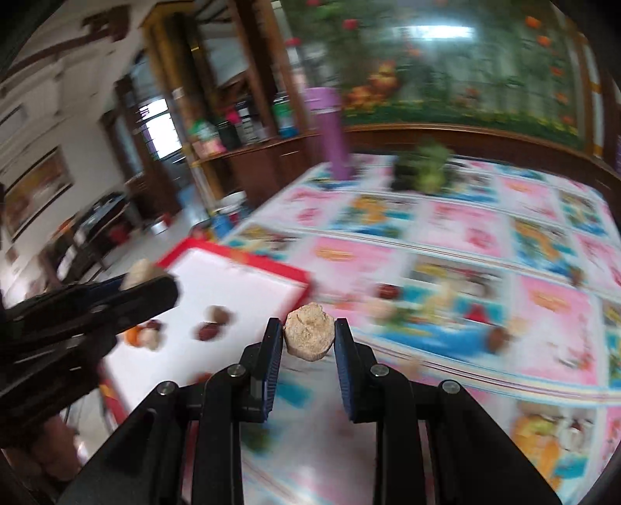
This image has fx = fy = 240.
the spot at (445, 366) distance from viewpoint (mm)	165
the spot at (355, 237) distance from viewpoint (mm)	338
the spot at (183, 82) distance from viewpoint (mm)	1398
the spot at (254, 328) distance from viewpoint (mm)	247
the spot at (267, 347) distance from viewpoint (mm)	93
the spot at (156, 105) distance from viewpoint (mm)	3582
